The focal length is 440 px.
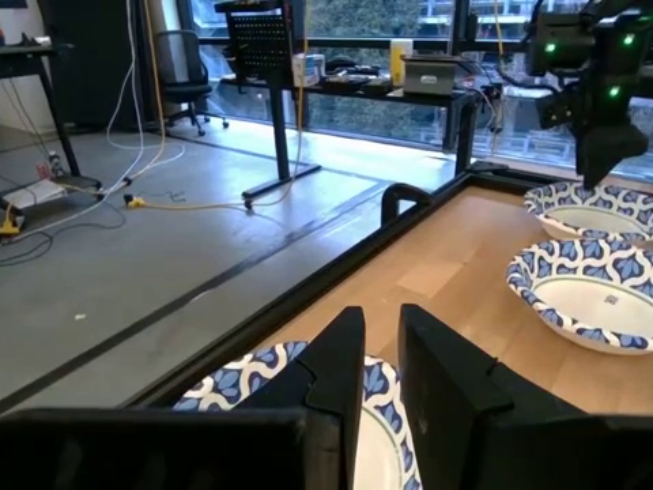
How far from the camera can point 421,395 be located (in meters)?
0.084

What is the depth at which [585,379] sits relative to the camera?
0.361m

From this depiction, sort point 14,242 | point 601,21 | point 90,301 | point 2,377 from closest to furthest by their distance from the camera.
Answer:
point 601,21, point 2,377, point 90,301, point 14,242

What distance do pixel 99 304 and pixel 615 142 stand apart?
2.040m

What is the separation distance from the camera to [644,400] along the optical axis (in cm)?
33.6

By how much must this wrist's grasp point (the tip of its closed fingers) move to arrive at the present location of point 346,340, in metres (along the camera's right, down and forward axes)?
(-0.010, -0.002, -0.026)

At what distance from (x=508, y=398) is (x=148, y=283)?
2.260m

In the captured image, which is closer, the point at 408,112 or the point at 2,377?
the point at 2,377

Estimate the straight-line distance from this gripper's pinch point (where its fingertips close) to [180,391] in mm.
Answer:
293

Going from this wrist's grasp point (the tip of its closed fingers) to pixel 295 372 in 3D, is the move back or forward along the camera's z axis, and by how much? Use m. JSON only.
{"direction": "back", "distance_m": 0.039}

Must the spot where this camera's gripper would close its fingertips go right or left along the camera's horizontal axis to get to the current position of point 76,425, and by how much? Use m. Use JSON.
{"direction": "left", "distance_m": 0.034}

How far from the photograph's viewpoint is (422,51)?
2293mm

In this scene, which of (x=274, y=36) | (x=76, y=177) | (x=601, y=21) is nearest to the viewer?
(x=601, y=21)

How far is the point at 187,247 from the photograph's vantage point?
245.2cm

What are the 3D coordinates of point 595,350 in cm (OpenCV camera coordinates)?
(24.4, 9.6, 38.7)

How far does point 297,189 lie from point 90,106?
7.906ft

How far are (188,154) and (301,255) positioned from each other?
2.124 m

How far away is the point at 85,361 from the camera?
5.456 ft

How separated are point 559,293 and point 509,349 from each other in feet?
0.344

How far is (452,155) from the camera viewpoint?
12.216ft

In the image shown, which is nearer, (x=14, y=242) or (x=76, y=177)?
(x=14, y=242)

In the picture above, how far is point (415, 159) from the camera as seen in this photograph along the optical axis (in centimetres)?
368.4

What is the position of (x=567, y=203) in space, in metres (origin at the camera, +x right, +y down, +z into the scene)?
(0.345, -0.059, 0.614)

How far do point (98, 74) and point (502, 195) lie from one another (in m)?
4.288

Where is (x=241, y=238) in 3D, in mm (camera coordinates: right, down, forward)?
(-480, -34, 2520)

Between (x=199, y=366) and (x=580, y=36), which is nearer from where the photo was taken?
(x=199, y=366)

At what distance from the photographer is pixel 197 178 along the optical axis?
3365 millimetres
